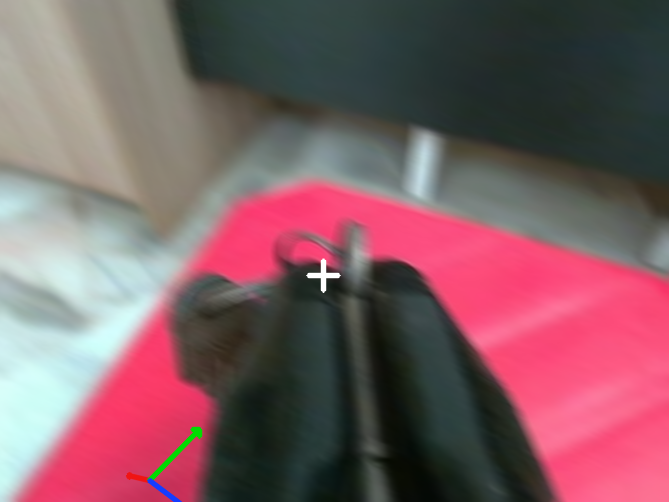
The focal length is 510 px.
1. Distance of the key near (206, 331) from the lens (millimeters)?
116 millimetres
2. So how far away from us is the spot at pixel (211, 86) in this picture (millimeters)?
800 millimetres
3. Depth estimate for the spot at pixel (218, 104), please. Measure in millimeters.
830 millimetres
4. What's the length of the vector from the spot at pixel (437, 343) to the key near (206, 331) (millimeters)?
66 millimetres
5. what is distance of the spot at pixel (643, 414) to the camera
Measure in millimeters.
197 millimetres
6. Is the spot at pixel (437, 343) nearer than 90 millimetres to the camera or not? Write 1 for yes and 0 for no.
1
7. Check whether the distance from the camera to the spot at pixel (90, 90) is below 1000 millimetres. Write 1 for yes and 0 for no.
1
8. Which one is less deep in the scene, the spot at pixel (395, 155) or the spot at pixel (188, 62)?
the spot at pixel (188, 62)
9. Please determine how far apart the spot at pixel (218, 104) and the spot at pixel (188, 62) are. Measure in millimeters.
100 millimetres
